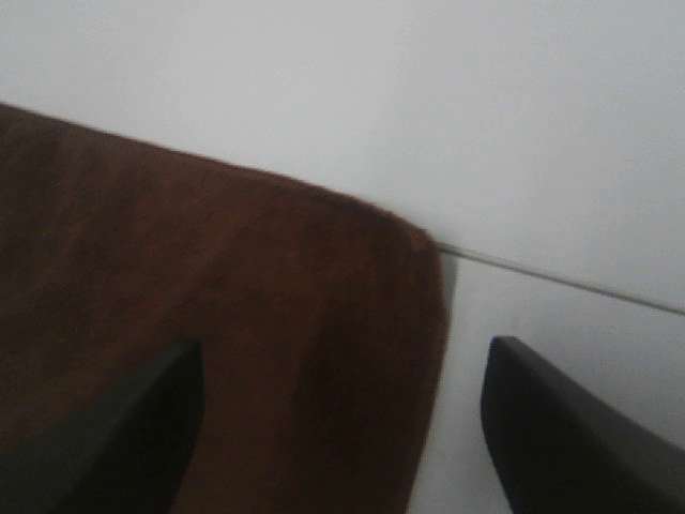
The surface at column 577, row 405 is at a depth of 9 cm.
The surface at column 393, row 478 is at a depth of 15 cm.
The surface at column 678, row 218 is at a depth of 17 cm.
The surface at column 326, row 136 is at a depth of 20 cm.
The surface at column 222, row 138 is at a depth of 21 cm.
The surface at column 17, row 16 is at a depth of 25 cm.
